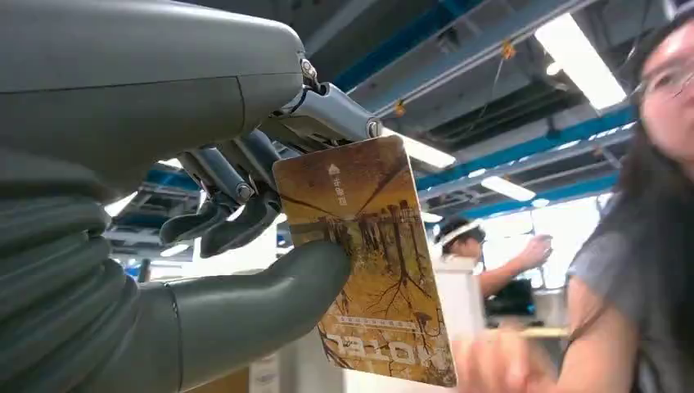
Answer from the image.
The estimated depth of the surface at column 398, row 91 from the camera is 2975 millimeters.
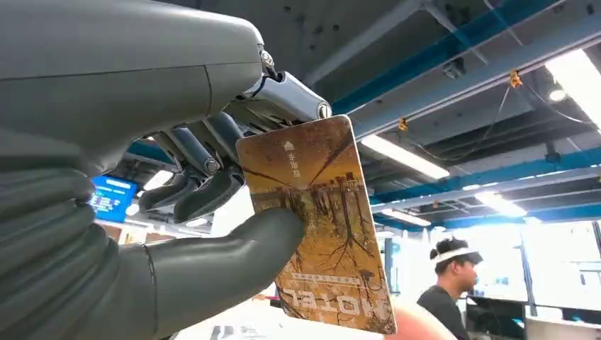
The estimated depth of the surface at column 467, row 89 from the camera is 2409 millimeters.
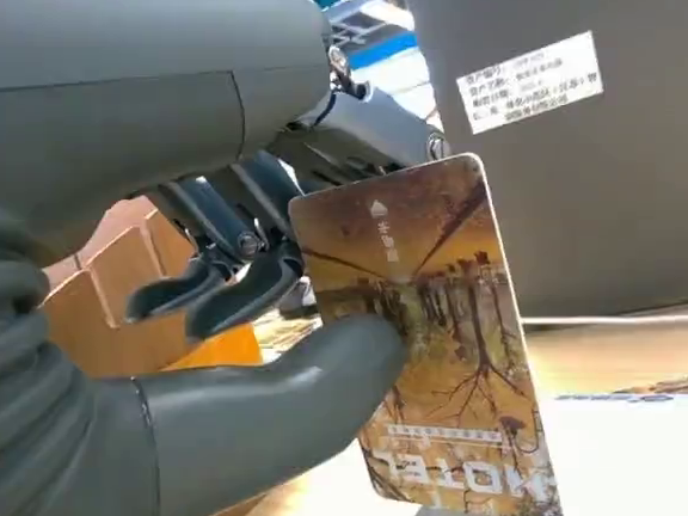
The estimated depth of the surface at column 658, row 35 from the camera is 227 millimeters.
